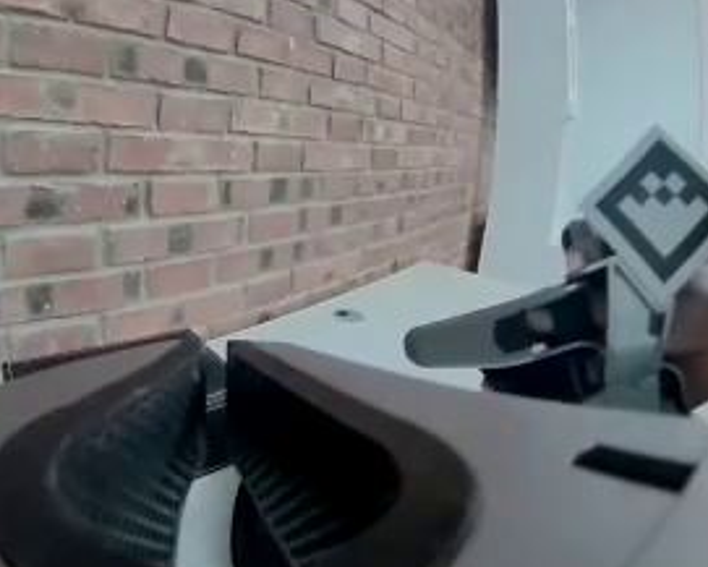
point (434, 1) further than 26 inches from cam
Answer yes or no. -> yes
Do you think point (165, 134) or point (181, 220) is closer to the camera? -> Point (165, 134), it seems.
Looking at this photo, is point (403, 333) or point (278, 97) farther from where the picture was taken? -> I think point (403, 333).
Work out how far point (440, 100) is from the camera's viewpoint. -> The camera is 43.9 inches from point (440, 100).
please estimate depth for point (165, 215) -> Looks like 18.5 inches.
